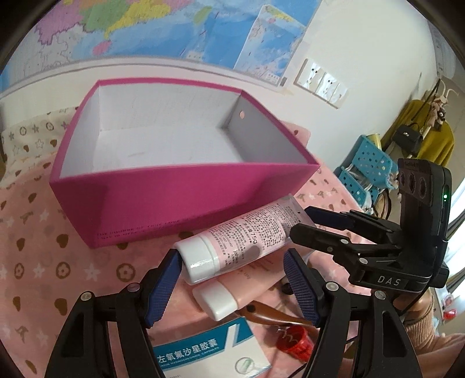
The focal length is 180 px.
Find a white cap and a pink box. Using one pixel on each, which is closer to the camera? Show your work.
White cap: at (197, 257), depth ≈ 10.8 cm
Pink box: at (154, 158), depth ≈ 26.0 cm
Depths: 10.8 < 26.0
Closer to the camera: white cap
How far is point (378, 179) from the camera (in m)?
0.653
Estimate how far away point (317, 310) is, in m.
0.062
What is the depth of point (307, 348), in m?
0.133
